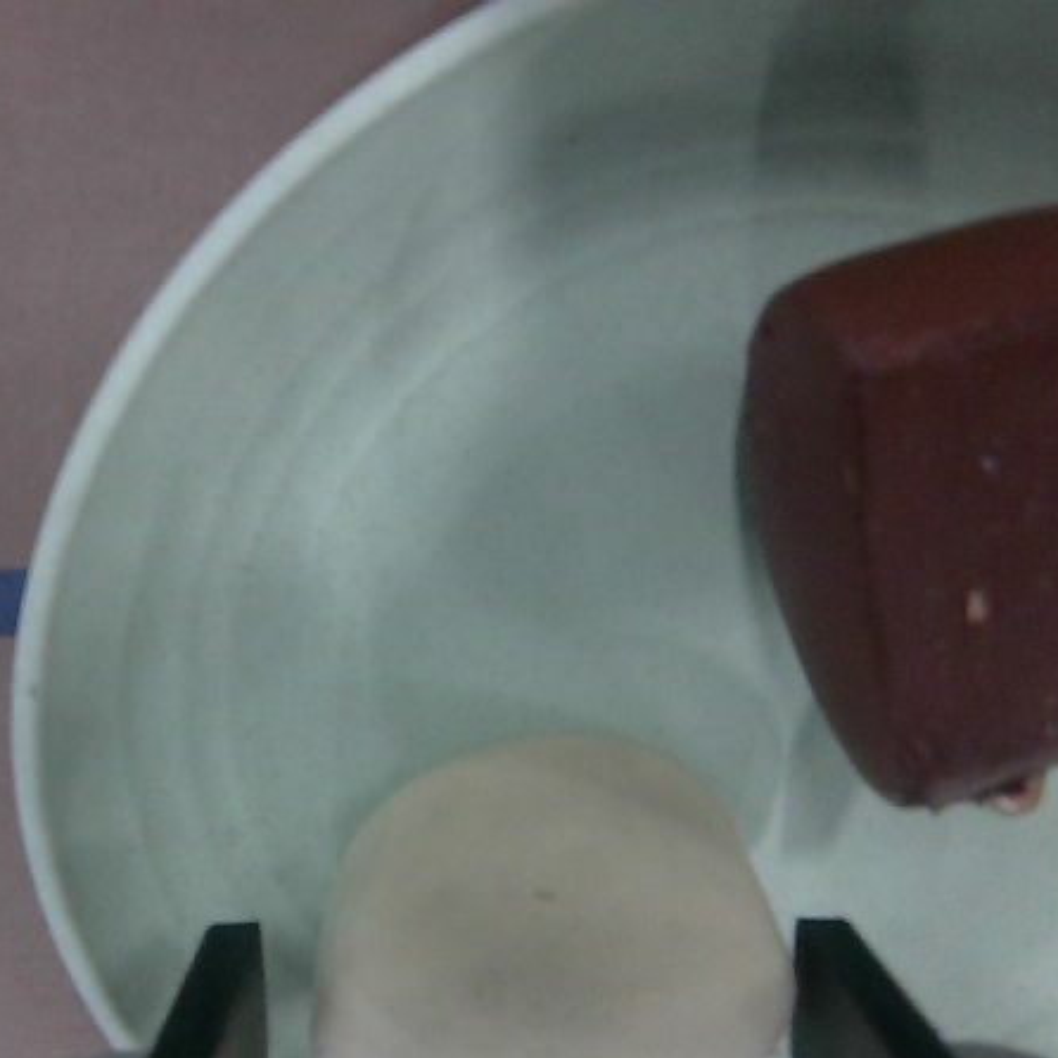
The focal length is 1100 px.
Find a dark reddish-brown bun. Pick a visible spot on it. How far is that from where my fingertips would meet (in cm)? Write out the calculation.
Where the fingertips would meet: at (523, 967), depth ≈ 16.0 cm
Dark reddish-brown bun: at (966, 499), depth ≈ 10.4 cm
Forward = object depth - fingertip depth = 10.4 - 16.0 = -5.6 cm
Right of the fingertips ≈ 3.8 cm
Down from the fingertips ≈ -6.5 cm
Total distance = sqrt(forward^2 + right^2 + down^2) = sqrt((-5.6)^2 + 3.8^2 + (-6.5)^2) = 9.4 cm
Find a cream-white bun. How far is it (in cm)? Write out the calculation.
Pixel: (551, 947)
Edges: (316, 1004), (752, 870)
Apparent size = sqrt((752 - 316)^2 + (1004 - 870)^2) = 456 px
Physical size ≈ 5.7 cm
Distance from the camera = focal length * physical size / apparent size = 1100 * 5.7 / 456 = 13.8 cm
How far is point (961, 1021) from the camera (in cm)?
18.3
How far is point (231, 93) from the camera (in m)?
0.128
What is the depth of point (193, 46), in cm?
12.5
